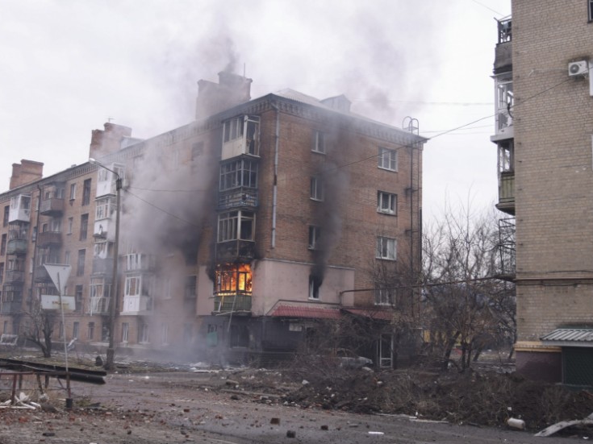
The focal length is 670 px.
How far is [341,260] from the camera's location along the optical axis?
1494 inches

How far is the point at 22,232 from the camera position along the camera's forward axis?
197 feet

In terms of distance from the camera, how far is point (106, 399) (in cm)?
1669

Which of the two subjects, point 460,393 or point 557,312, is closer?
point 460,393

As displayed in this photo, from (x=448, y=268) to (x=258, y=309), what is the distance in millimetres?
9614

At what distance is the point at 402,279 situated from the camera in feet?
112

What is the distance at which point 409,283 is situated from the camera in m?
33.2

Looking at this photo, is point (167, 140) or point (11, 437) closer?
point (11, 437)

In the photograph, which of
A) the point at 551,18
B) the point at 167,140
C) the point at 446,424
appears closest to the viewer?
the point at 446,424

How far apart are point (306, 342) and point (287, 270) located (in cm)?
446

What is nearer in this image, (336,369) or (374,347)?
(336,369)

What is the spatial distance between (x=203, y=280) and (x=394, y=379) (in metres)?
21.5

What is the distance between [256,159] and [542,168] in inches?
705

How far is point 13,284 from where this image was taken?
58558 mm

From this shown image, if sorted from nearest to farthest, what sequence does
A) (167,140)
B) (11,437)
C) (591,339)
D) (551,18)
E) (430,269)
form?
(11,437) → (591,339) → (551,18) → (430,269) → (167,140)

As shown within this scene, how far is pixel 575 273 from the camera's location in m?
20.7

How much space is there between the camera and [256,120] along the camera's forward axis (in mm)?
36788

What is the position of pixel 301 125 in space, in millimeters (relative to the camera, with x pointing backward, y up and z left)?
(-37408, 5367, -261)

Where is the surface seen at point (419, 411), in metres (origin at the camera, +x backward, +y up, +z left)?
(-16.16, -4.51, -2.91)

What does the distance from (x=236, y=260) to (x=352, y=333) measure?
23.6ft

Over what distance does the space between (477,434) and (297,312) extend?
2168 centimetres

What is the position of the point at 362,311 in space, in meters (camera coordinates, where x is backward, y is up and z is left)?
(-36.68, -4.85, -3.58)

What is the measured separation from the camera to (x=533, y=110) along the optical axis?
2232 cm
